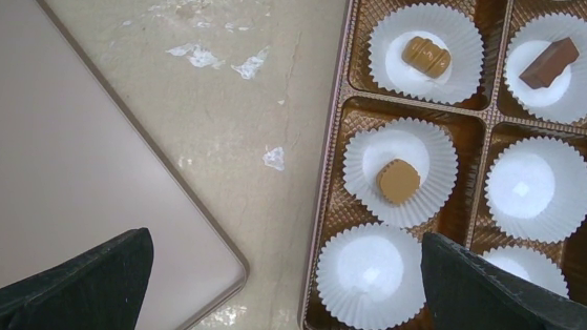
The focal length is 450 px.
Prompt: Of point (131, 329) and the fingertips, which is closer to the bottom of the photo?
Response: point (131, 329)

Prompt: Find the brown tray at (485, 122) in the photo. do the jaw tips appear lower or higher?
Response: lower

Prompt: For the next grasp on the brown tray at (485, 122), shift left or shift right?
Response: right

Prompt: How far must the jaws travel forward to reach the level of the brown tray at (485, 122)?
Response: 130 mm

